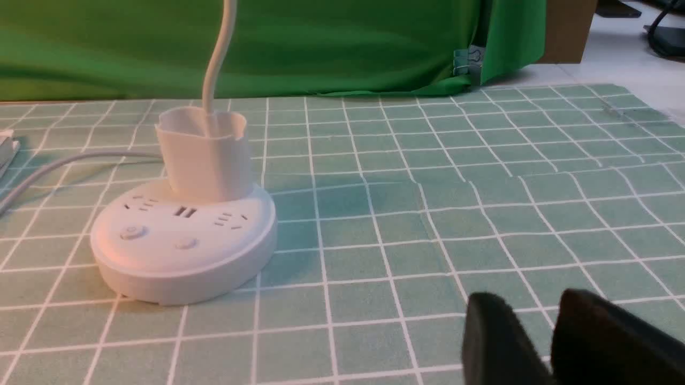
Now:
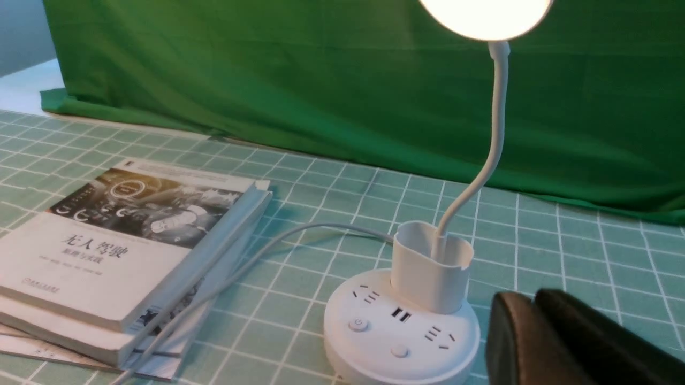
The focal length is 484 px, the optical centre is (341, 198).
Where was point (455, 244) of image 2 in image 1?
[227, 119]
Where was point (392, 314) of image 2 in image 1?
[174, 214]
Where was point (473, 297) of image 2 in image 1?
[270, 187]
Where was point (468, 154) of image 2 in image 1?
[247, 66]
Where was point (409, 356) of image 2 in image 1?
[197, 245]
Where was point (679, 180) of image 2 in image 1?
[440, 53]
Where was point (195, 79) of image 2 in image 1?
out of view
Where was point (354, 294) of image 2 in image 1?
[126, 207]
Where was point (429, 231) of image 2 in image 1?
[196, 114]
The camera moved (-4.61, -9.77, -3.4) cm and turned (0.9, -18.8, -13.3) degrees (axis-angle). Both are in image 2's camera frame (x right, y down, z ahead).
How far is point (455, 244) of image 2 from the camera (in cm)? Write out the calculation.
In image 1: (227, 119)
Lens distortion: small
With the camera's turn undone = (227, 119) rotated by (-0.9, 18.8, 13.3) degrees = (407, 123)
Shift in y = 123 - 244 = -121 px
Pixels from centre = 123 - 198 = -75 px
Depth = (focal length * move down - pixels from centre * move ahead) / shift = (484 * (-9.77) - (-75) * (-3.4)) / (-121) = (-4728.68 - 255) / (-121) = -4983.68 / (-121) = 41.2 cm
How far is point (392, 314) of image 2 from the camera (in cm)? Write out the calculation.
In image 1: (174, 214)
Lens distortion: small
With the camera's turn undone = (174, 214) rotated by (-0.9, 18.8, 13.3) degrees = (338, 202)
Shift in y = 202 - 314 = -112 px
Pixels from centre = 202 - 198 = 4 px
Depth = (focal length * move down - pixels from centre * move ahead) / shift = (484 * (-9.77) - 4 * (-3.4)) / (-112) = (-4728.68 - (-13.6)) / (-112) = -4715.08 / (-112) = 42.1 cm
